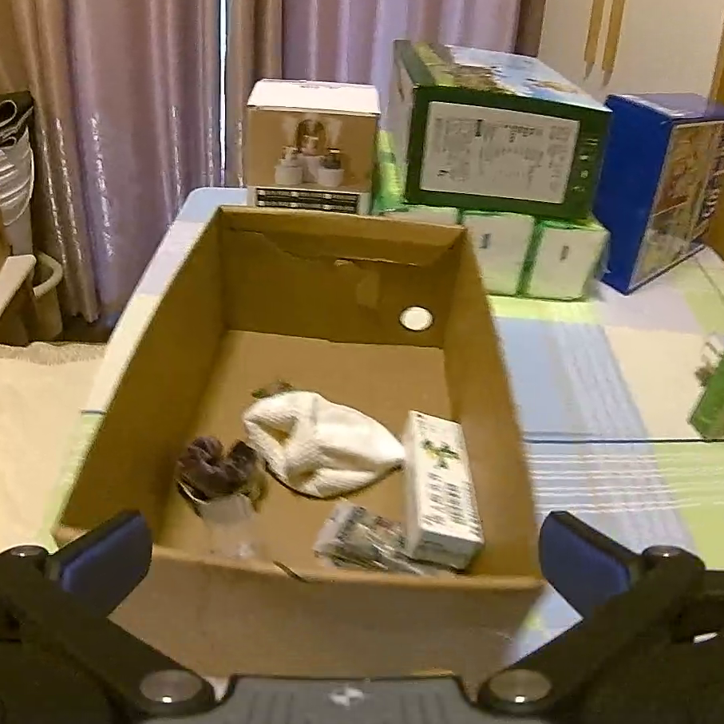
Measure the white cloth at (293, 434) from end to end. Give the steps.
Actual span ≈ 10.6 cm
Edge pixels: (247, 411), (380, 477)
Apparent span = √((380 - 247)² + (477 - 411)²) = 148 px
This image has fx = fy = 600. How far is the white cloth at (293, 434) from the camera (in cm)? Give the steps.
Depth = focal length · actual span / apparent span = 600 · 10.6 / 148 = 43.0 cm
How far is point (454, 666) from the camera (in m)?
0.28
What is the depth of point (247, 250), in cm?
50.8
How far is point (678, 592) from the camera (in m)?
0.08
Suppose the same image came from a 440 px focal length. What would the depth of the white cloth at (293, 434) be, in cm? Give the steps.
Depth = focal length · actual span / apparent span = 440 · 10.6 / 148 = 31.5 cm
